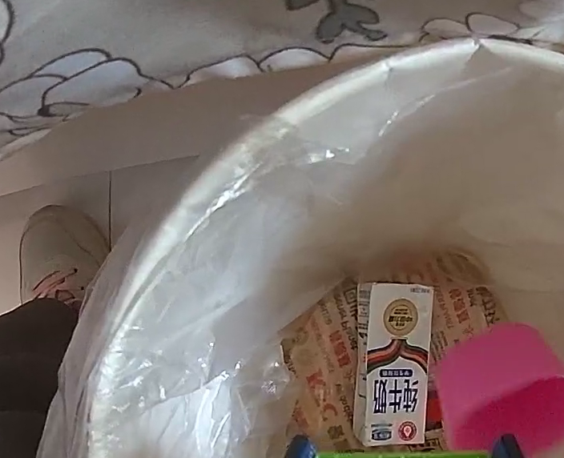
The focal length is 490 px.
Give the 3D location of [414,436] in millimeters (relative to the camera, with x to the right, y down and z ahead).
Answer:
(88, 142, 306)

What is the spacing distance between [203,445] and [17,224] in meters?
0.34

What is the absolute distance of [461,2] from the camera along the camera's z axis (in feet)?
0.28

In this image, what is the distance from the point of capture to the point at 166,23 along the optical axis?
8.9cm

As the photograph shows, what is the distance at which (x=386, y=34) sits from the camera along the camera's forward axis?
0.11 metres

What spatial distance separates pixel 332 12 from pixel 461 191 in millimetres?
128

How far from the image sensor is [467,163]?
17.3 cm

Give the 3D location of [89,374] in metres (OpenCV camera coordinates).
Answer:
(-0.047, 0.031, 0.106)

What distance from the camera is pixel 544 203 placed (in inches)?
7.25

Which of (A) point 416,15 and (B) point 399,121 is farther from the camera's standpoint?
(B) point 399,121

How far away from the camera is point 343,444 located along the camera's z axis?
1.048ft

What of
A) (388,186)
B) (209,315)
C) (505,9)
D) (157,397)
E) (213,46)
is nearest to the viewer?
(505,9)

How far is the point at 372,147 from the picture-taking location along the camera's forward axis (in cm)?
14.4

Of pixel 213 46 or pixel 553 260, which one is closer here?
pixel 213 46

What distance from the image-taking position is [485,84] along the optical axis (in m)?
0.12

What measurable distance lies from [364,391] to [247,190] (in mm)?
243

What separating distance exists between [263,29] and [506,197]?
14.0cm
